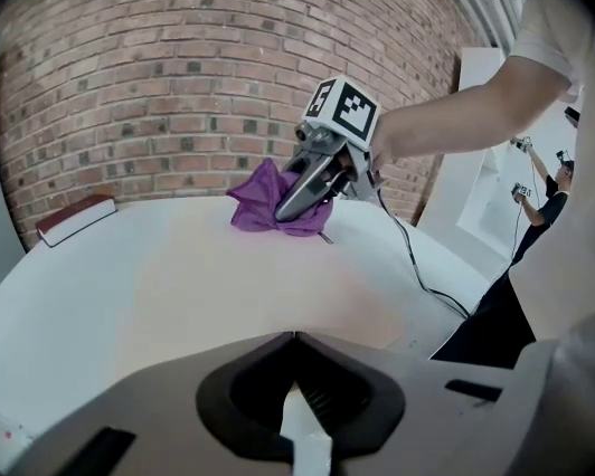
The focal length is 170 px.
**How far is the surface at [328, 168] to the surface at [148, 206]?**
54.4 cm.

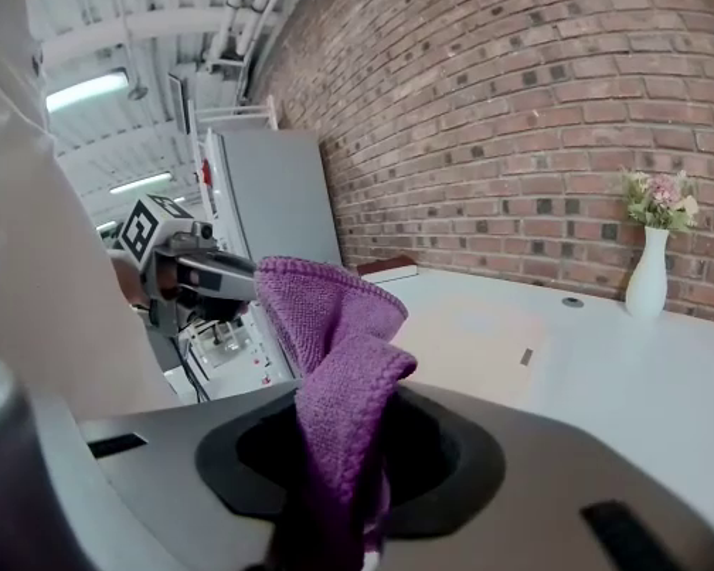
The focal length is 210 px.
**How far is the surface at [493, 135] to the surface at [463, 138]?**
10.2 cm.

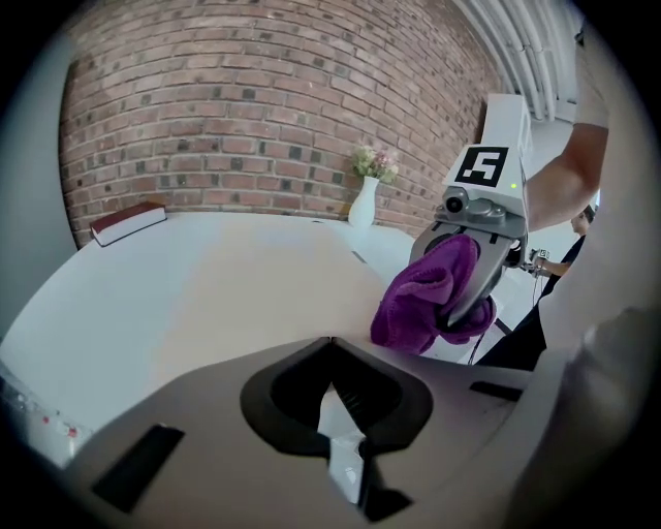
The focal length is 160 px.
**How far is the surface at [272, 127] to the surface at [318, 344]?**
64.0 cm.

